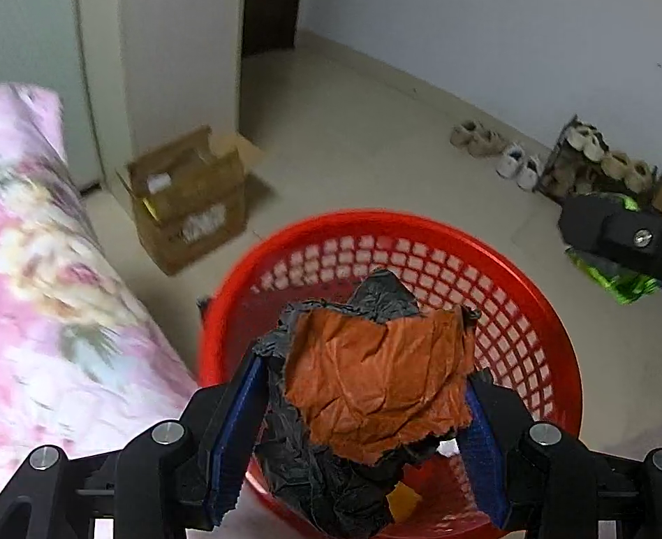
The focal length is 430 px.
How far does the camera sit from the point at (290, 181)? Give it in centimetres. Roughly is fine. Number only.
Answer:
135
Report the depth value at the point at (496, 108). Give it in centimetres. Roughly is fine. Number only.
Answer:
170
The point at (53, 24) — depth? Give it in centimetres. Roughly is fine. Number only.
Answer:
75
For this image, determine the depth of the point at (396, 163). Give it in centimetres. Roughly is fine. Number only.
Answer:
150
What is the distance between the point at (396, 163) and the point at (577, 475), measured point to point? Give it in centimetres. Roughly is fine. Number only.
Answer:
151
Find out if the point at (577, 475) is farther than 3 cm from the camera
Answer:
Yes.
